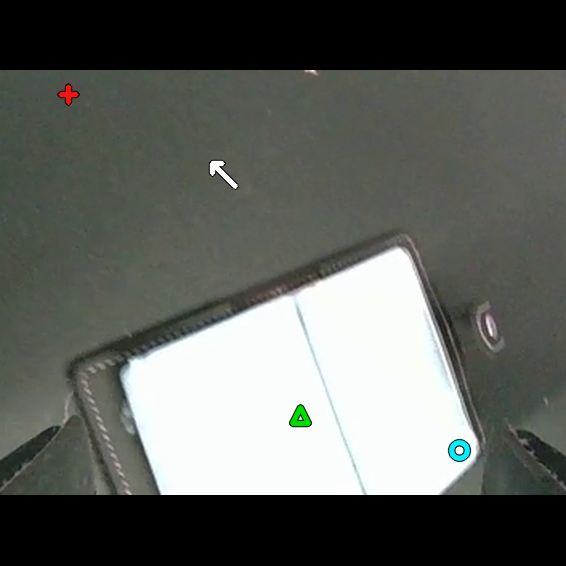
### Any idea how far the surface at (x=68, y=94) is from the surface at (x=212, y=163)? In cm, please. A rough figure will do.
Straight line: 5 centimetres.

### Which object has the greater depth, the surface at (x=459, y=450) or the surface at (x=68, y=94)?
The surface at (x=459, y=450) is the more distant one.

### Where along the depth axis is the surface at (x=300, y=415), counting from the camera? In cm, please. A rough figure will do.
The depth is 22 centimetres.

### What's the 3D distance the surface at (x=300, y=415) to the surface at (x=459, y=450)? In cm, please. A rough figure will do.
Roughly 8 centimetres in a straight line.

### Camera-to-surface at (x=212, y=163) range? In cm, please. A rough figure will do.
It's about 23 centimetres away.

